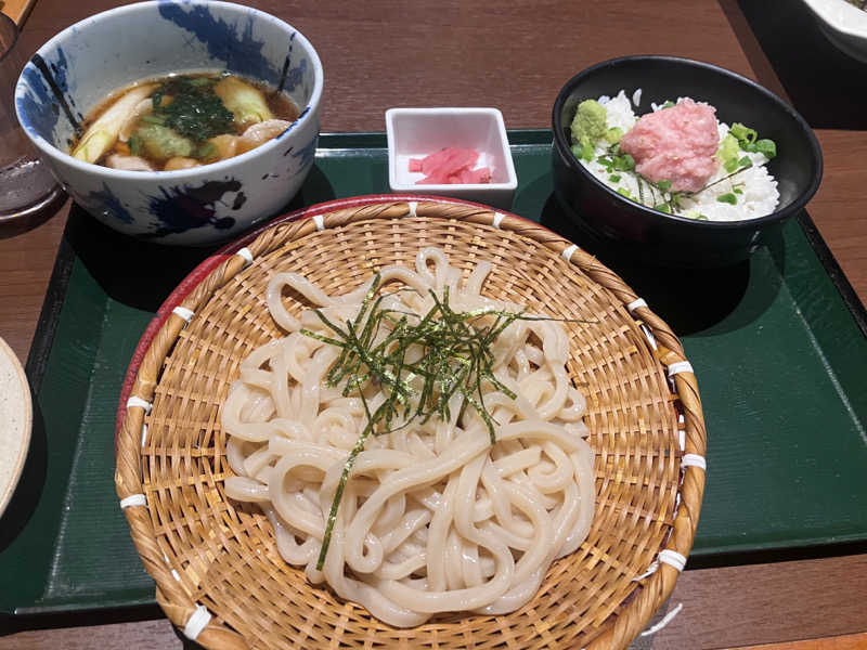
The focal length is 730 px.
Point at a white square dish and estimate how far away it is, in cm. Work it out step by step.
Location: (451, 134)
Edges: (386, 132), (514, 168)
Apparent size = √((514 − 386)² + (168 − 132)²) = 133 px
Real size ≈ 7.5 cm
Depth = focal length × real size / apparent size = 730 × 7.5 / 133 = 41.2 cm
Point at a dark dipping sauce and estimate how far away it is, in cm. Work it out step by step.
Location: (182, 122)
Edges: (74, 140), (295, 105)
Apparent size = √((295 − 74)² + (140 − 105)²) = 224 px
Real size ≈ 11.1 cm
Depth = focal length × real size / apparent size = 730 × 11.1 / 224 = 36.2 cm
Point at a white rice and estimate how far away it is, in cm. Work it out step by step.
Location: (704, 199)
Edges: (600, 141), (774, 208)
Apparent size = √((774 − 600)² + (208 − 141)²) = 186 px
Real size ≈ 9.8 cm
Depth = focal length × real size / apparent size = 730 × 9.8 / 186 = 38.5 cm
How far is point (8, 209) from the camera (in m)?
0.37
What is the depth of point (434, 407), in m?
0.31
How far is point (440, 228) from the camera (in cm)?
35.9
